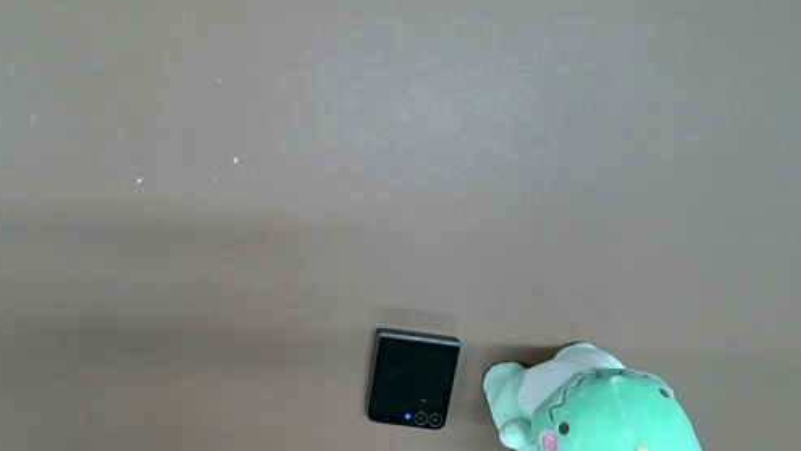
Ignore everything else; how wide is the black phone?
72 millimeters wide.

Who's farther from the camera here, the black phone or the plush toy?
It's the black phone.

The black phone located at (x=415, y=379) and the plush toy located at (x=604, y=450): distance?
About 189 millimeters.

